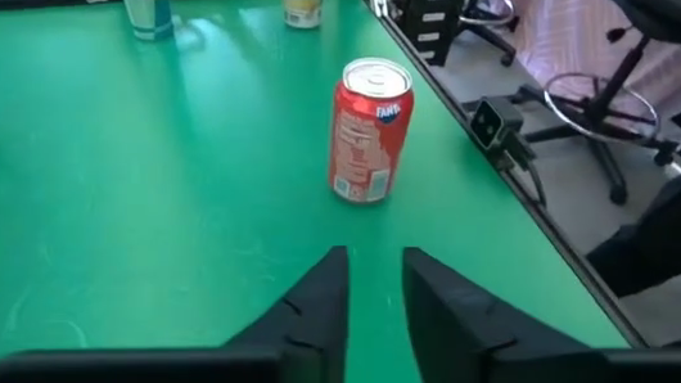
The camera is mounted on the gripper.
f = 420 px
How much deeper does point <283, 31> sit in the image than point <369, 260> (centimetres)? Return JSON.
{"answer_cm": 30.1}
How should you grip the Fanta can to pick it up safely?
Gently around its sides, keeping it upright.
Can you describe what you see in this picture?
A red Fanta can stands on a shiny green tabletop in front of my black gripper fingers, with two other containers partly visible at the back and wheeled seating on the floor to the right.
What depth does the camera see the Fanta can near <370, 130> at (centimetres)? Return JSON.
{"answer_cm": 34.1}
